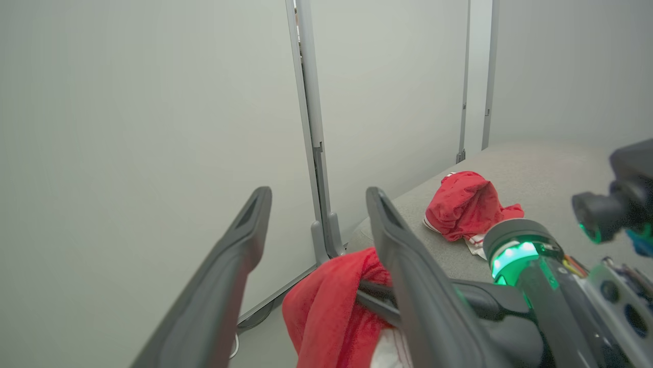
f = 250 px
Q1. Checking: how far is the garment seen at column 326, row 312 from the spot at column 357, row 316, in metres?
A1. 0.017 m

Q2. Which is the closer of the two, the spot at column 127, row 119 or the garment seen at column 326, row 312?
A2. the garment seen at column 326, row 312

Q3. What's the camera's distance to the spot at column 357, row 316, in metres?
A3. 0.110 m

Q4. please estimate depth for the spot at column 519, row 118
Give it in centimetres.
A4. 117.0 cm

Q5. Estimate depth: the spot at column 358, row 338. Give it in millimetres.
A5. 105 mm

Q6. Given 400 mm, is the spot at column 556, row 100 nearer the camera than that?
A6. no

